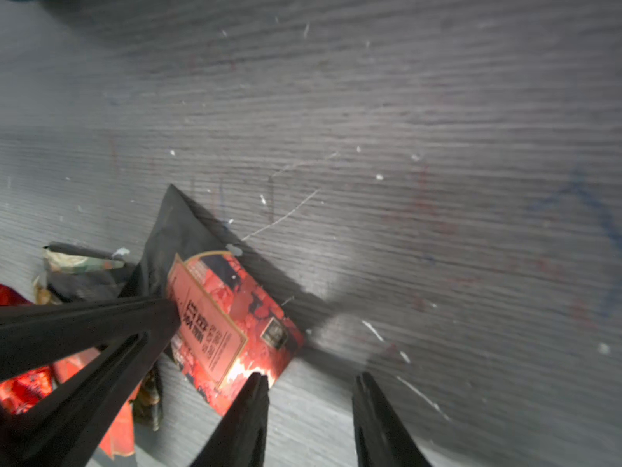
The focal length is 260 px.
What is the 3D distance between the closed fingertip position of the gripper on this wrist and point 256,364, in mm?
26

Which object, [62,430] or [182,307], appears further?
[182,307]

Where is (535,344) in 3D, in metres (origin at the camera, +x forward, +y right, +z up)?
(0.074, 0.065, -0.030)

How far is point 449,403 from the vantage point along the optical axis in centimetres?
8.7

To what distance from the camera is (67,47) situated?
133mm

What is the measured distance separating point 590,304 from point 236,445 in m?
0.098

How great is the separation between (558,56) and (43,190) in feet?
0.816

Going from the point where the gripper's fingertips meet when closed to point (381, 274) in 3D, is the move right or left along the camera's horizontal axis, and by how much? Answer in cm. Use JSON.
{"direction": "right", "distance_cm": 2.1}

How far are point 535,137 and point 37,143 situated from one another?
0.788 feet

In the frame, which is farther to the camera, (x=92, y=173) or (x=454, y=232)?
(x=92, y=173)

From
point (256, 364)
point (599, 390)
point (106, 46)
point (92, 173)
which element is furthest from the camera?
point (92, 173)

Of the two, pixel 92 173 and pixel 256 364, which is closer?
pixel 256 364

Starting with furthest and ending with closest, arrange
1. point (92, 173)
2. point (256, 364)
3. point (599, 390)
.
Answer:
point (92, 173), point (256, 364), point (599, 390)

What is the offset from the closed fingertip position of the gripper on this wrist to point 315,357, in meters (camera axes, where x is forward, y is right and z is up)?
(0.011, -0.002, 0.004)

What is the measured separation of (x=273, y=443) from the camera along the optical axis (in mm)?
124

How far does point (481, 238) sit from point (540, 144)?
26 millimetres

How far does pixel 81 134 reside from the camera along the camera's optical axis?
0.141 metres

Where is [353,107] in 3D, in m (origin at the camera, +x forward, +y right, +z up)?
(0.083, 0.014, 0.037)

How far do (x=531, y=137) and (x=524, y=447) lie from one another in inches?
3.43

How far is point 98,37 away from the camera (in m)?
0.123

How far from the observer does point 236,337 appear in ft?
0.337

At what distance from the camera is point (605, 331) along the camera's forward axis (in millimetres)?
67

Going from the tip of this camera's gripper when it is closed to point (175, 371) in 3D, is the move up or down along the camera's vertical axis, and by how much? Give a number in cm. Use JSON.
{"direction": "down", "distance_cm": 1.9}

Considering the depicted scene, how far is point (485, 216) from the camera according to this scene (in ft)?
0.241

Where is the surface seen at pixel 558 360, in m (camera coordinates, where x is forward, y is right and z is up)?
(0.072, 0.071, -0.034)

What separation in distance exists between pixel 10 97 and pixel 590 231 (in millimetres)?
280

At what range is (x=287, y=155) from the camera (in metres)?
0.095
